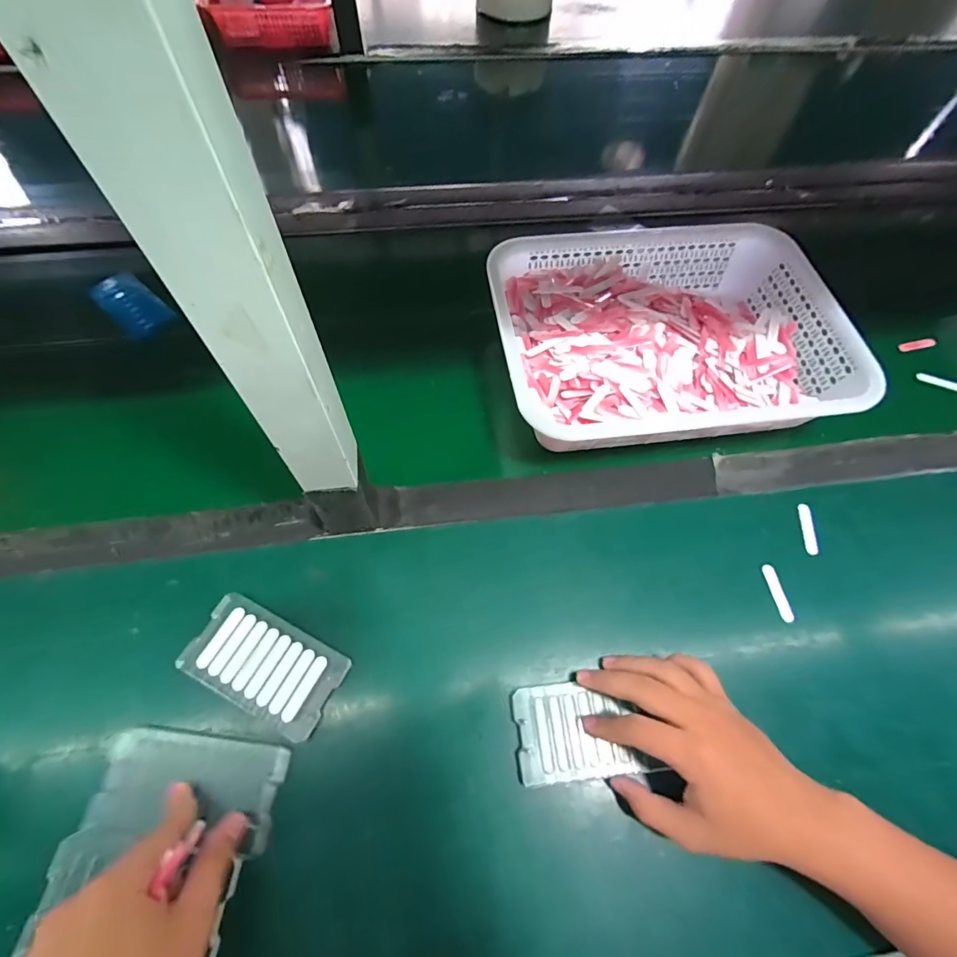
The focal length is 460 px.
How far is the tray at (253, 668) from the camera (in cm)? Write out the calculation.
Edge pixels: (191, 640), (318, 724)
Real span ≈ 12.3 cm
Span in the image = sqrt((318 - 191)^2 + (724 - 640)^2) = 152 px
Depth = focal length * real span / span in the image = 460 * 12.3 / 152 = 37.2 cm
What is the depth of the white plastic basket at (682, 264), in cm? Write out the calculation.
Edge pixels: (508, 376), (864, 339)
Real span ≈ 39.3 cm
Span in the image = sqrt((864 - 508)^2 + (376 - 339)^2) = 358 px
Depth = focal length * real span / span in the image = 460 * 39.3 / 358 = 50.5 cm
